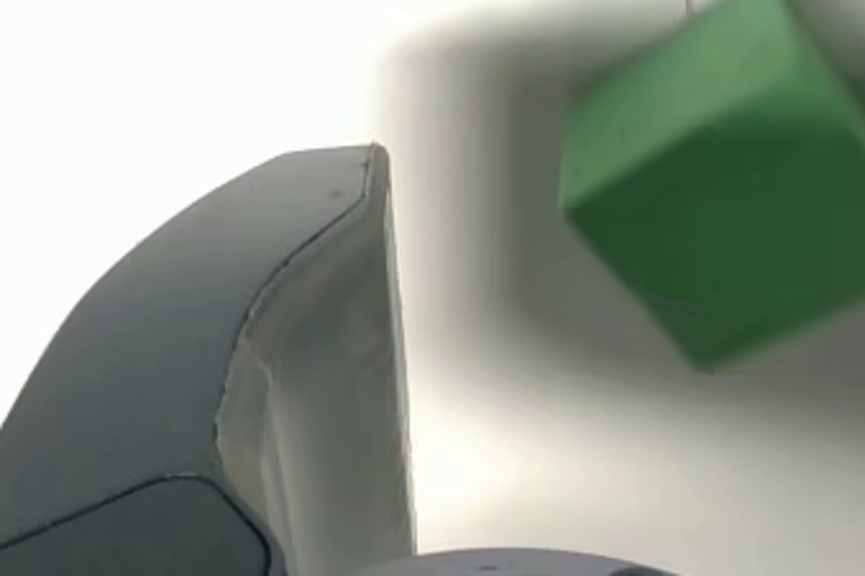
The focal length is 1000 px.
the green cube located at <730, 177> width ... 42 mm
